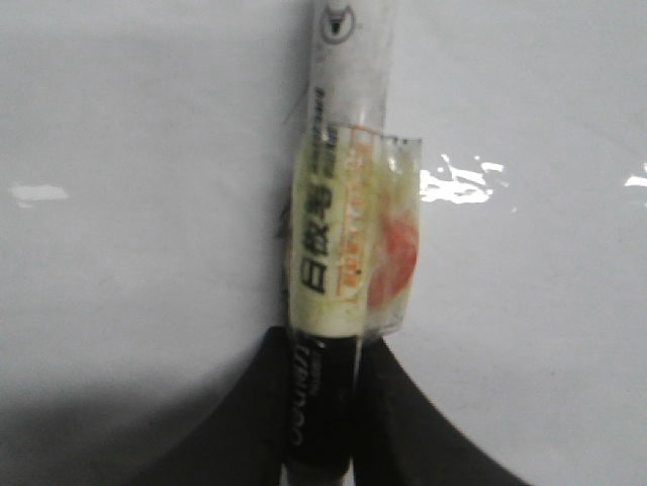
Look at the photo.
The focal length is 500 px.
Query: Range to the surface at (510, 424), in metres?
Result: 0.133 metres
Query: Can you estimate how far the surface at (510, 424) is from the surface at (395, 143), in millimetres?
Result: 83 millimetres
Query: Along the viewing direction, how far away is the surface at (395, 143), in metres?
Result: 0.105 metres
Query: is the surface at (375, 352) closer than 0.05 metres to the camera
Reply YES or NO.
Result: NO
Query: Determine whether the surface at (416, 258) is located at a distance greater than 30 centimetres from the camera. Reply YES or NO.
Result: NO
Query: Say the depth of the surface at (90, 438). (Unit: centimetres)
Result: 12.6 centimetres
